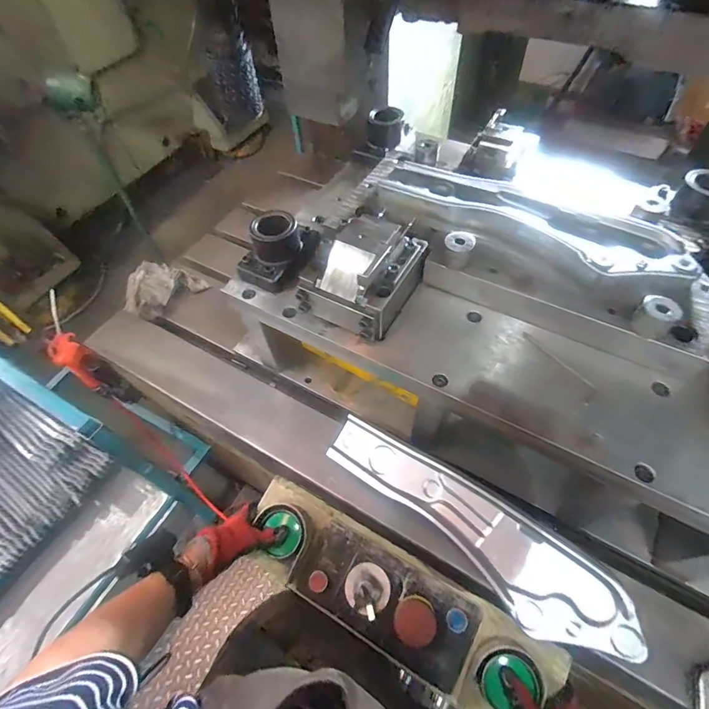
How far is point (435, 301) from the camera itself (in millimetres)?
588

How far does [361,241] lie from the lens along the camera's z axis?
0.51 meters

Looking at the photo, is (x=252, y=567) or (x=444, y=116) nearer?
(x=252, y=567)

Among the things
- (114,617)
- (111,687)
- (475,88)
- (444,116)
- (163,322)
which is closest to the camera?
(111,687)

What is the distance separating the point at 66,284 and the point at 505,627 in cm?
278.7

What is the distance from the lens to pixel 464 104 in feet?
6.69

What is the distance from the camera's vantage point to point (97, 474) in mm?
1062

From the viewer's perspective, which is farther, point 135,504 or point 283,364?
point 135,504

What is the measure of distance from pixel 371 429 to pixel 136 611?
36.3 centimetres

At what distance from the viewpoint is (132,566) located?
0.49 metres

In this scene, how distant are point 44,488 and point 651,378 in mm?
1293

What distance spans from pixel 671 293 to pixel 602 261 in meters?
0.09

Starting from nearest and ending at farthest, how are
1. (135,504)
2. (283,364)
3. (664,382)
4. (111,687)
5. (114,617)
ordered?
(111,687), (114,617), (664,382), (283,364), (135,504)

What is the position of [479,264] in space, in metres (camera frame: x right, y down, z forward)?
(0.174, -0.125, 0.558)

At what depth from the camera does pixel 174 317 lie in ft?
2.96

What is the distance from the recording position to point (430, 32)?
1.04m

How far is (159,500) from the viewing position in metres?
1.08

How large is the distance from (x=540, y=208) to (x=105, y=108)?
262.8 cm

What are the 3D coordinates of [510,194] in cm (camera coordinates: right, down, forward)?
(23.9, -24.6, 61.1)

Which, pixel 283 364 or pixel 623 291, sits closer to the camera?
pixel 623 291

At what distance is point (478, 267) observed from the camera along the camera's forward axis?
55.7cm

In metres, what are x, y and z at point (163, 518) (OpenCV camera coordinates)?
(-0.512, 0.440, 1.066)

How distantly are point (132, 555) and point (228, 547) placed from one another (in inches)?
4.68
